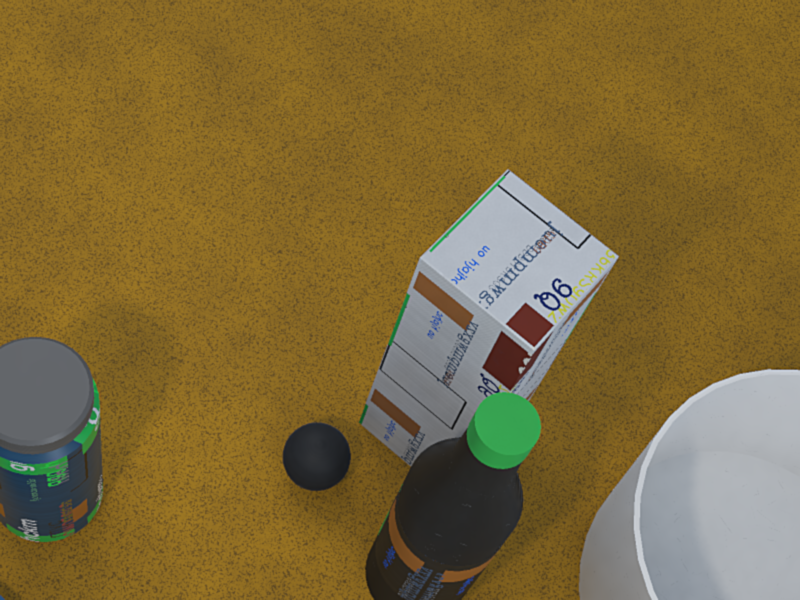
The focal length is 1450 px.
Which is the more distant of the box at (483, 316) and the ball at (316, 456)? the ball
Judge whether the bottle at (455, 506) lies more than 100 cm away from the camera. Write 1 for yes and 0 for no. 0
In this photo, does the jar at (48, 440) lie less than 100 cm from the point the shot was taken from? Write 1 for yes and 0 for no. 1
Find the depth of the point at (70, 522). roughly 79.4 cm
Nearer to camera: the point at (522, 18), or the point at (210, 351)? the point at (210, 351)
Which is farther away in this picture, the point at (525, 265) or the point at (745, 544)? the point at (745, 544)
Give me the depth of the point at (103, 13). roughly 98.6 cm
